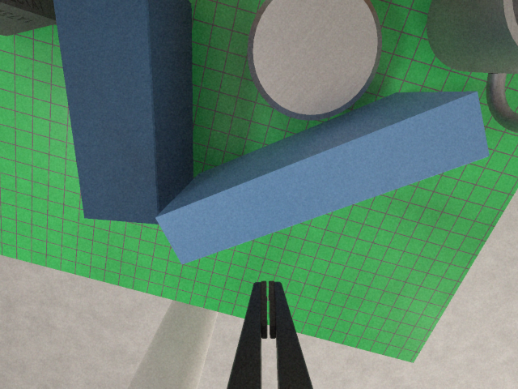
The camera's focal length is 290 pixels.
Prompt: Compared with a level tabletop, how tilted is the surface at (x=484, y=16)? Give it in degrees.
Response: 87 degrees

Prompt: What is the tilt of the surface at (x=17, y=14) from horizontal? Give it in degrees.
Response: 90 degrees

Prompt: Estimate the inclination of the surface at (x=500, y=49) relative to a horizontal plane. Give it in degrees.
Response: 87 degrees

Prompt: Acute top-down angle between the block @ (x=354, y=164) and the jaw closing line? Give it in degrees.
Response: 21 degrees

